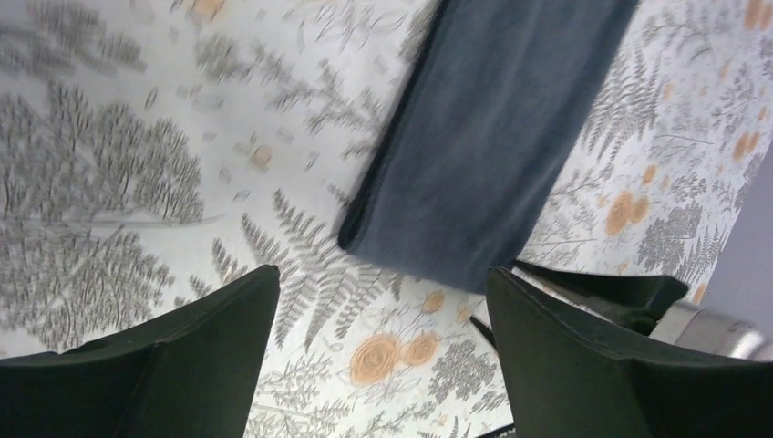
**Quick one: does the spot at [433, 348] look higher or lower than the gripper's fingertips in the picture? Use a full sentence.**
In the picture, the spot at [433, 348] appears lower than the gripper's fingertips.

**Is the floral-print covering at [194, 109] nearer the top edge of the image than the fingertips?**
Yes.

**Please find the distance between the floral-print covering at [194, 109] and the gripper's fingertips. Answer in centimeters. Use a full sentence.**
Measured from the fingertips, the floral-print covering at [194, 109] is 10 centimetres away.

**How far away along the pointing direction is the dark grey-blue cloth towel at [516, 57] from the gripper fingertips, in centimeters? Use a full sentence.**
For the fingertips to be even with the dark grey-blue cloth towel, the arm must advance 16 centimetres.

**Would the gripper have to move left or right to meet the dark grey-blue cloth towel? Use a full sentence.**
To center on the dark grey-blue cloth towel, the arm must translate right.

